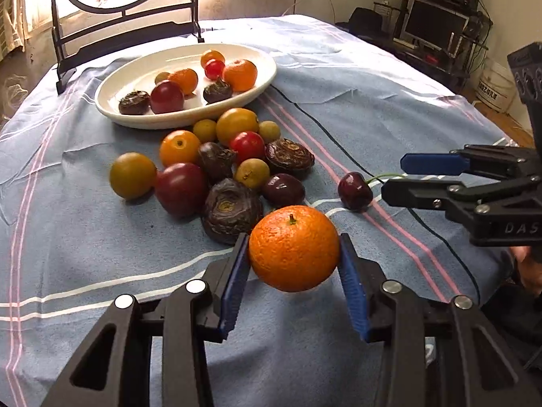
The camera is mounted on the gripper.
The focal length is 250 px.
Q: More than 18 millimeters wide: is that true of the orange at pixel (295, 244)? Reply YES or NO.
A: YES.
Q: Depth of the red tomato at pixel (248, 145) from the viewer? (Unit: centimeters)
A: Approximately 19.3 centimeters.
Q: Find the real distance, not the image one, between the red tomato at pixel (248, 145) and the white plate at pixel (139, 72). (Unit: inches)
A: Approximately 11.2 inches.
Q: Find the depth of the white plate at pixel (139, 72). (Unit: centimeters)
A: Approximately 31.3 centimeters.
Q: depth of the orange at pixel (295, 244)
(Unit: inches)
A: Approximately 4.0 inches.
